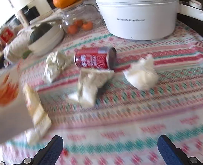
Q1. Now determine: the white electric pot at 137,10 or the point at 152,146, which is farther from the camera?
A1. white electric pot at 137,10

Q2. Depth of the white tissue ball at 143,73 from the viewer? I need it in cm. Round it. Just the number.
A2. 18

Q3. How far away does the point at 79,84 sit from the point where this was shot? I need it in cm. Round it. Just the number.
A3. 23

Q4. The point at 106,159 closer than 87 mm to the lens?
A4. nope

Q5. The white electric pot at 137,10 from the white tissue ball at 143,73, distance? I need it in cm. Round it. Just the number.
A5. 14

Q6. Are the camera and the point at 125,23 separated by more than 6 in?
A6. yep

